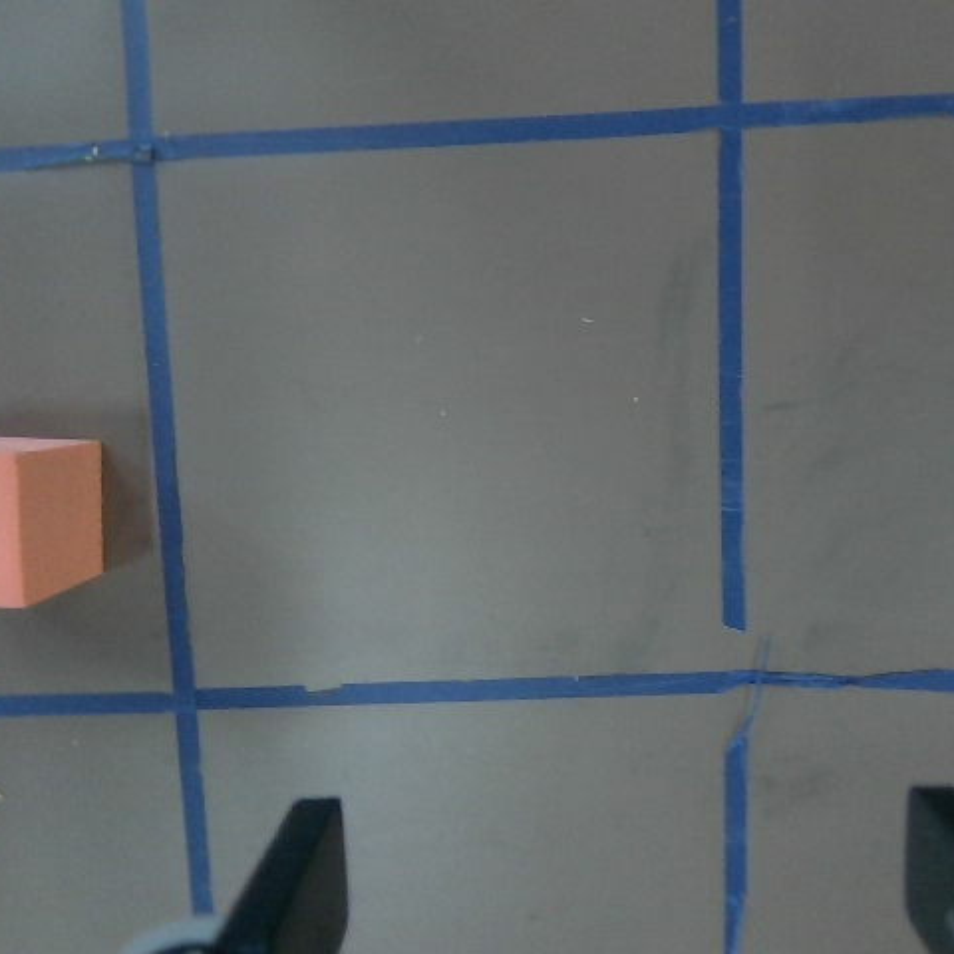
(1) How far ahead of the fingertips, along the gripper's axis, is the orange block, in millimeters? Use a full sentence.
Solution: The fingertips would come level with the orange block after a forward move of 181 mm.
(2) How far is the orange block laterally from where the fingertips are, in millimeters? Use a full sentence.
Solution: For the fingers to line up with the orange block, the hand should shift 215 mm left.
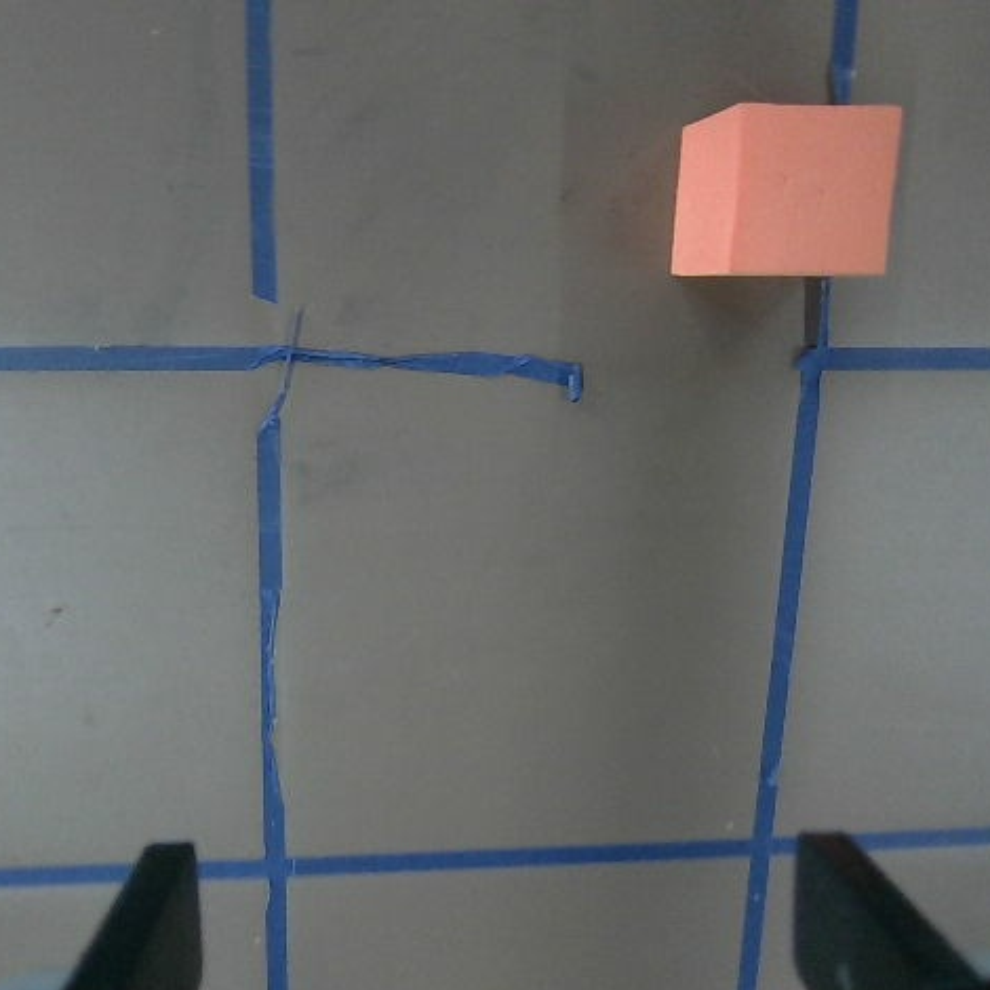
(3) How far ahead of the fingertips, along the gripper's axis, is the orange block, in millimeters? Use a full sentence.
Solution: The fingertips would come level with the orange block after a forward move of 208 mm.
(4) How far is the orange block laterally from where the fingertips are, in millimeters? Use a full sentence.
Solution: For the fingers to line up with the orange block, the hand should shift 118 mm right.
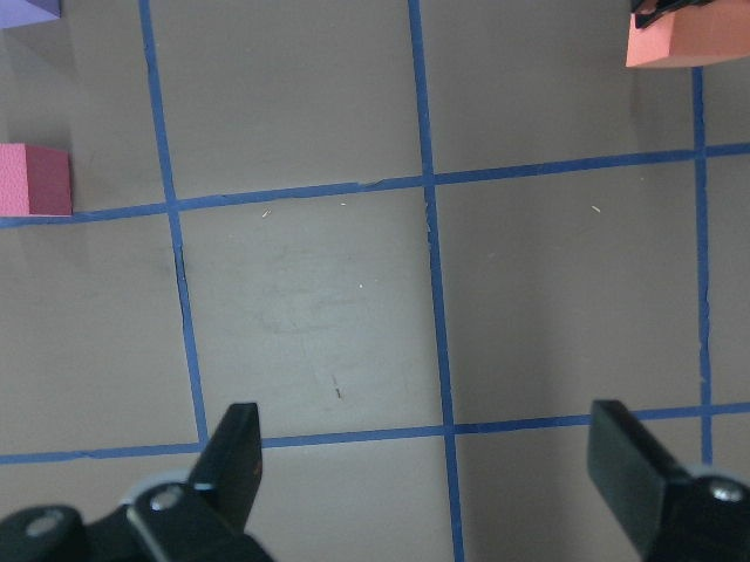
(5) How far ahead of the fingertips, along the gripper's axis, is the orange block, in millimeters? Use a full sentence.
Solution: The fingertips would come level with the orange block after a forward move of 274 mm.
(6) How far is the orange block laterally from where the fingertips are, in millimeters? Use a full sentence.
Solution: For the fingers to line up with the orange block, the hand should shift 205 mm right.
